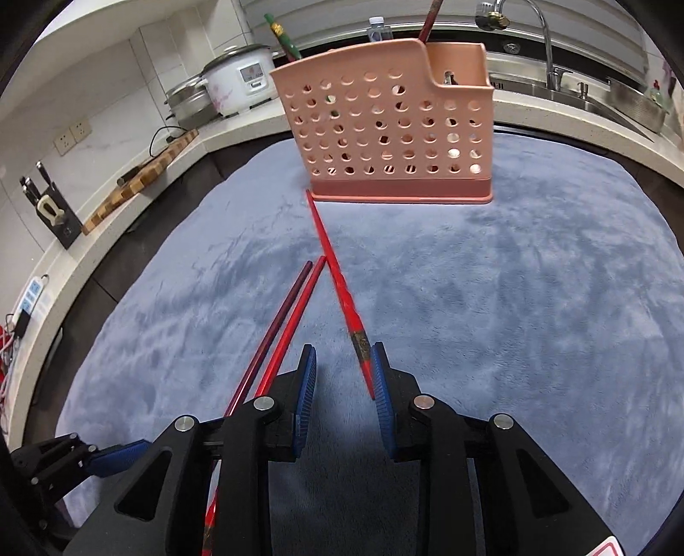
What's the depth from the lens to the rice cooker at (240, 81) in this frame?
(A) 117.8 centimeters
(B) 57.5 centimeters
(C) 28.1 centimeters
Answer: B
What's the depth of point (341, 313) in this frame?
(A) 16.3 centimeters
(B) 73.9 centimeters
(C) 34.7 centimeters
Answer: A
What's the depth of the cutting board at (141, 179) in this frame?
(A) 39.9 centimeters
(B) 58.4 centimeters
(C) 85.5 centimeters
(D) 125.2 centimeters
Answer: A
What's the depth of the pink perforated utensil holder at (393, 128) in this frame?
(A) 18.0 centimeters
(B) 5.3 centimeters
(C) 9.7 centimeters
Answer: A
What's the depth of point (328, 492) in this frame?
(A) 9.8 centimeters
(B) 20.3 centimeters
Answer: A
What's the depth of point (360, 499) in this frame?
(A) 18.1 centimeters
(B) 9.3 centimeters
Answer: B
